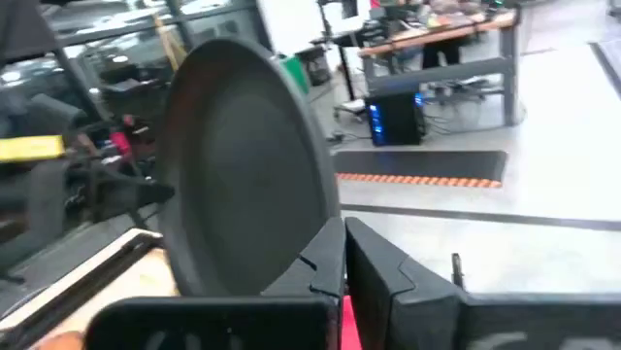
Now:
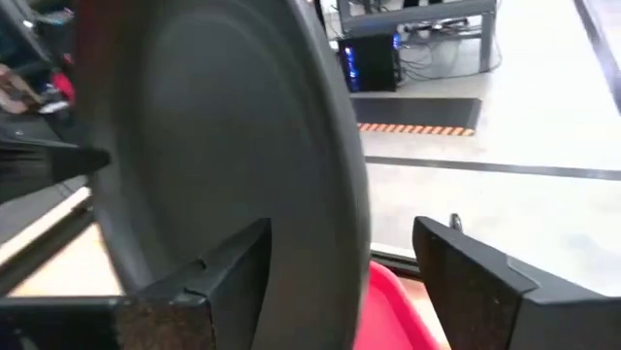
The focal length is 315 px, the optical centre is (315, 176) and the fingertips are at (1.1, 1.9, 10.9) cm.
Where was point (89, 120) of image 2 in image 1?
[165, 162]
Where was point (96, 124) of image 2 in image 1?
[169, 166]
